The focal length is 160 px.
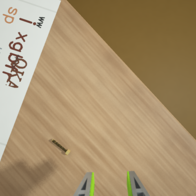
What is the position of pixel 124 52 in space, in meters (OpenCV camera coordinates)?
(0.158, -0.269, 0.945)

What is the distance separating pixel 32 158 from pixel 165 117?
0.453ft

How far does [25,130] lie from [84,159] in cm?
6.4

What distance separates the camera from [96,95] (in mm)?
163

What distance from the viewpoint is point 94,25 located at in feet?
3.158

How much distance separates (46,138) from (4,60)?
89mm

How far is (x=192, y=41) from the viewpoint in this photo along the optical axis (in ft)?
3.085

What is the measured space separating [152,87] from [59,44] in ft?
2.748

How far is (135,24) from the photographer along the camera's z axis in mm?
957

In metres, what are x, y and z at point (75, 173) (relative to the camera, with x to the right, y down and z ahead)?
(-0.021, 0.073, 0.157)

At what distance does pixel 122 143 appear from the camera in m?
0.158

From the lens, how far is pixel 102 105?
162 millimetres

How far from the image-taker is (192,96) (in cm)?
91.3

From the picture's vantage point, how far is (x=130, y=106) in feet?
0.528

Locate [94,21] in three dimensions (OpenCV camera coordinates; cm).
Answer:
(-1.7, -45.7, 96.5)

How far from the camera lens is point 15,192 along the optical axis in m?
0.157
